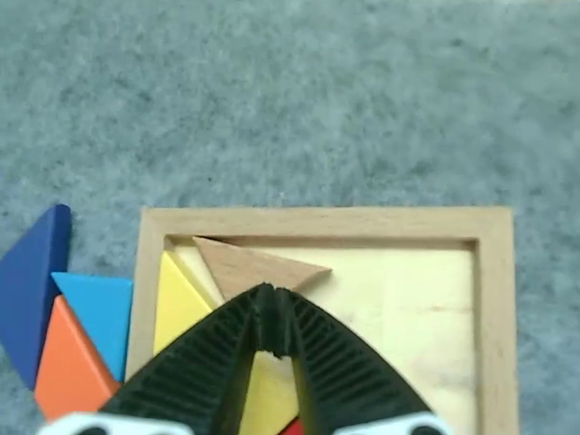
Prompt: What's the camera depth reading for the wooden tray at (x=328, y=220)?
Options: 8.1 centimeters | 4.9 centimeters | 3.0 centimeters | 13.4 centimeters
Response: 13.4 centimeters

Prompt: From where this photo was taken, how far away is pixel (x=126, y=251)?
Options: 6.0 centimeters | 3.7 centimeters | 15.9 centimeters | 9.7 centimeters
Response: 15.9 centimeters

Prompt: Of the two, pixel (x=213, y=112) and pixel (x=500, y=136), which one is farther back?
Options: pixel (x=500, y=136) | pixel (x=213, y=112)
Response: pixel (x=213, y=112)

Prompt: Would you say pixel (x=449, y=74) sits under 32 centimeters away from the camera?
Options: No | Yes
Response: Yes

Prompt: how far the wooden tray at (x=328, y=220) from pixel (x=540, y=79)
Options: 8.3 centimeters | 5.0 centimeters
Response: 8.3 centimeters

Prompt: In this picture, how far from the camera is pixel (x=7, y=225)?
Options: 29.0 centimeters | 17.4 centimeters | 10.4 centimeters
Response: 17.4 centimeters

